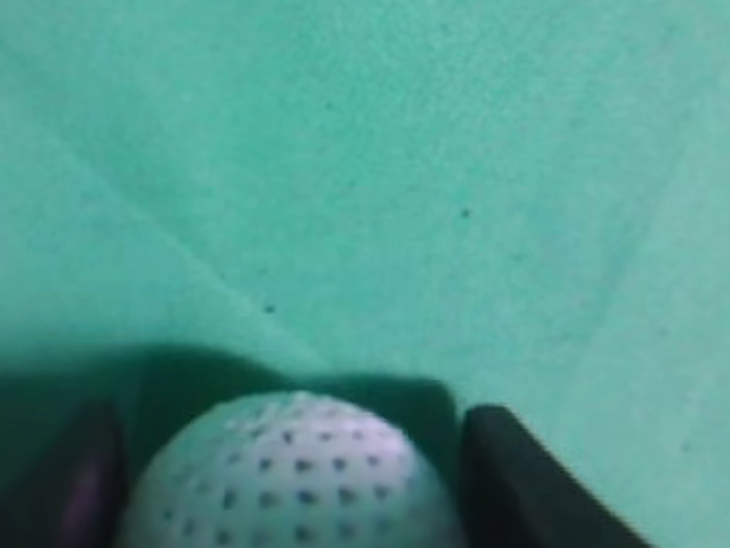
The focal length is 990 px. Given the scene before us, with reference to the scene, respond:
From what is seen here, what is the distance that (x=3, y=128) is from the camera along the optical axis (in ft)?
0.440

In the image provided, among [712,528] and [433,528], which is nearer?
[433,528]

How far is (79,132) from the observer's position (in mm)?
134

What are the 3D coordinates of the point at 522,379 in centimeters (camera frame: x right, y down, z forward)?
(2.2, 1.4, 14.1)

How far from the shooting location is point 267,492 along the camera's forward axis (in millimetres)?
108

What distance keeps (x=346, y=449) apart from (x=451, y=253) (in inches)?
1.45

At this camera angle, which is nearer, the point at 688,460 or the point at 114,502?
the point at 114,502

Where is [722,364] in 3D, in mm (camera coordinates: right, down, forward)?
(48, 12, 141)

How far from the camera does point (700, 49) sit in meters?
0.134

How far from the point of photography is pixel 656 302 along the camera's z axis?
0.140 m

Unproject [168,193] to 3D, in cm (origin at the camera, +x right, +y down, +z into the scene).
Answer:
(-2.7, -1.1, 13.4)

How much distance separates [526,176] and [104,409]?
0.064m

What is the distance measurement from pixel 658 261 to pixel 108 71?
7.9 cm

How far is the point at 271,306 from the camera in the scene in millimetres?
137

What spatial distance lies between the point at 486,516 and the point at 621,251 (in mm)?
49

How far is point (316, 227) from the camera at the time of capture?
5.35 inches

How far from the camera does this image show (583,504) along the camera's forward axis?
95 millimetres

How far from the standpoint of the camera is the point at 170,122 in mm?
133

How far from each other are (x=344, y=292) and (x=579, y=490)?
49 millimetres

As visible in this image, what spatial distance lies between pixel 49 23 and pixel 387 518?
0.079 metres
